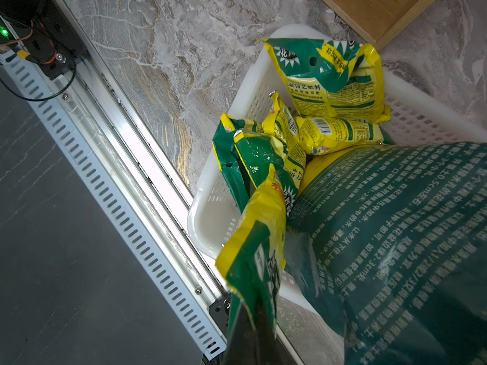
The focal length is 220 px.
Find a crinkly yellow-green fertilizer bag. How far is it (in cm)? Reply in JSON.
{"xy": [332, 72], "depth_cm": 21.6}
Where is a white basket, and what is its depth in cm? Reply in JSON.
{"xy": [423, 123], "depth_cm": 27.4}
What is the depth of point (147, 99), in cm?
34.4
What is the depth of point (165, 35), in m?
0.338
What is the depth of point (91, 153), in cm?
34.6
